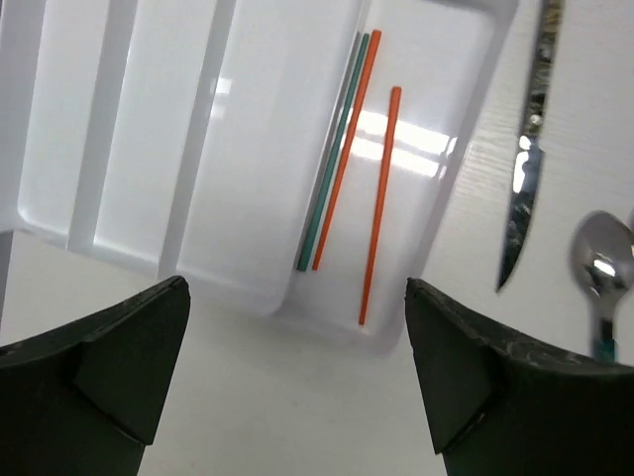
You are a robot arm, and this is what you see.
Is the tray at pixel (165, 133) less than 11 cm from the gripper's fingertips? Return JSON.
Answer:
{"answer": false}
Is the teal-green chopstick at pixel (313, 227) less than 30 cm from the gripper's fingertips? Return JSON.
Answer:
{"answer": true}
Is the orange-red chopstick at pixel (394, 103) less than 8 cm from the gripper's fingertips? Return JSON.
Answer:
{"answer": false}
